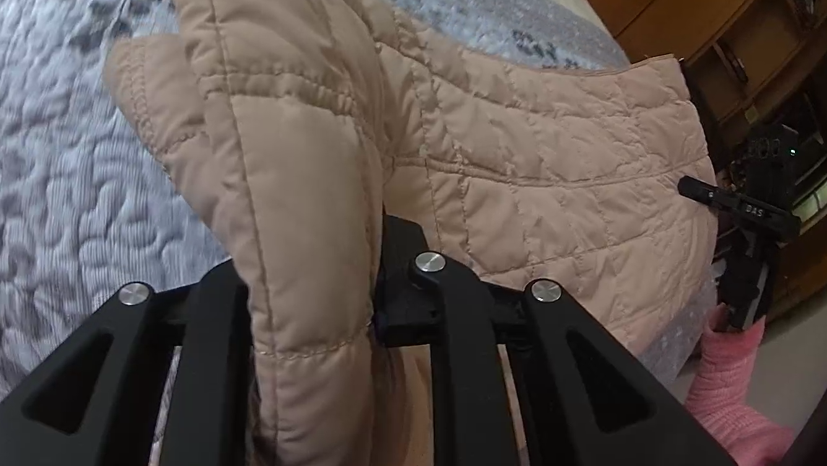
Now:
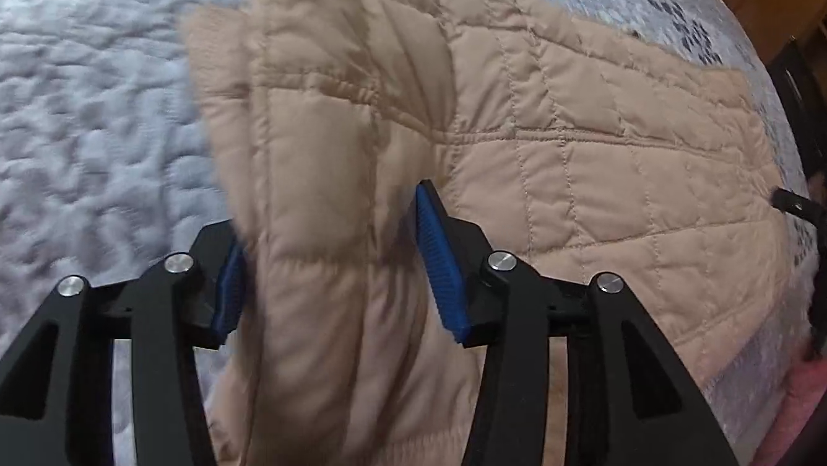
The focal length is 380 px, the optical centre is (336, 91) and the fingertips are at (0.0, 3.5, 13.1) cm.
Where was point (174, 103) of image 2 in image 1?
[75, 194]
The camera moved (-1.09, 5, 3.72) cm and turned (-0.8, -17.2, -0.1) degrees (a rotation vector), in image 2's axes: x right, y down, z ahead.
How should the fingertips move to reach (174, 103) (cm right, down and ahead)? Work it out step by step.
In image 1: (75, 194)
Lens distortion: too large to triangulate
Depth ≈ 17.7 cm
Right of the camera ≈ -8.1 cm
Down from the camera ≈ 0.6 cm
Offset = (right, down, depth) - fingertips = (-8.1, 0.6, 17.7) - (0.0, 3.5, 13.1) = (-8.1, -2.9, 4.6) cm
Is that point where the fingertips would close? no
